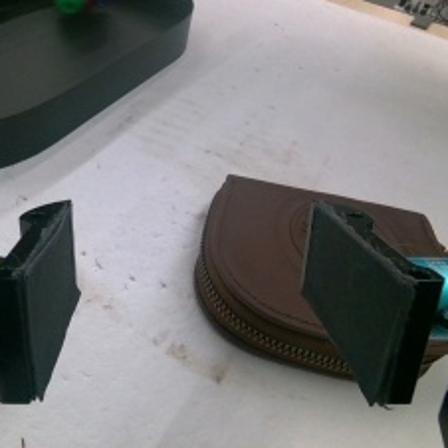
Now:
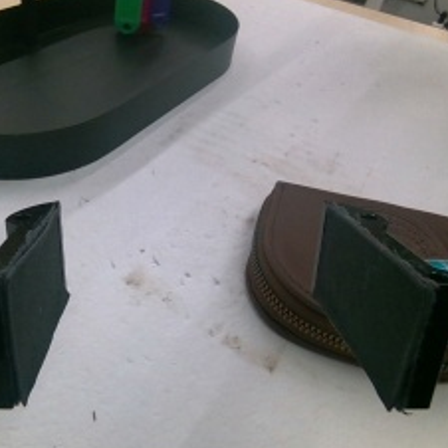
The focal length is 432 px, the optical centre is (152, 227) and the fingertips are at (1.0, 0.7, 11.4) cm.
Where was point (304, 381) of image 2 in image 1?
[253, 391]
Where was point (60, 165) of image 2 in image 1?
out of view
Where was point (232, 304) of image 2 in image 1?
[179, 309]
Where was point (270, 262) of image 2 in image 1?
[215, 261]
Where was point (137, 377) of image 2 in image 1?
[73, 396]
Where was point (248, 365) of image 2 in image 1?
[194, 376]
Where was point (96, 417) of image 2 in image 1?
[25, 444]
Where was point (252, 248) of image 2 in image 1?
[201, 247]
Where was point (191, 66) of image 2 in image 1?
[143, 49]
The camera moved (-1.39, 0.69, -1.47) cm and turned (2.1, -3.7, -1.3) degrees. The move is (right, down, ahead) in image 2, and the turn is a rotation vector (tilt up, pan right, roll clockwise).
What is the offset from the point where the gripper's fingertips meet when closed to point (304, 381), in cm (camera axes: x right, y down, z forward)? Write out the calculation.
In image 1: (253, 391)
Lens distortion: small
With the camera's turn undone = (253, 391) rotated by (-2.1, 3.7, 1.3) degrees = (281, 415)
Parallax in y = 415 - 381 = 34 px
Pixels from centre = 415 - 227 = 188 px
Depth = (focal length * move down - pixels from centre * move ahead) / parallax = (432 * 0.69 - 188 * (-1.47)) / 34 = (298.08 - (-276.36)) / 34 = 574.44 / 34 = 16.9 cm
Right of the camera = (x - centre x) * depth / focal length = (304 - 152) * 16.9 / 432 = 5.9 cm
Down from the camera = (y - centre y) * depth / focal length = (381 - 227) * 16.9 / 432 = 6.0 cm
Offset = (right, down, depth) - fingertips = (5.9, 6.0, 16.9) - (1.0, 0.7, 11.4) = (4.9, 5.3, 5.5) cm
Between the fingers? no
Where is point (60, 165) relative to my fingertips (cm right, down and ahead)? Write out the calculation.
In image 1: out of view, so can't triangulate
Depth ~ 24.3 cm
Right of the camera = (x - centre x) * depth / focal length = (60 - 152) * 24.3 / 432 = -5.2 cm
Down from the camera = (y - centre y) * depth / focal length = (165 - 227) * 24.3 / 432 = -3.5 cm
Offset = (right, down, depth) - fingertips = (-5.2, -3.5, 24.3) - (1.0, 0.7, 11.4) = (-6.2, -4.2, 12.9) cm
Between the fingers? no
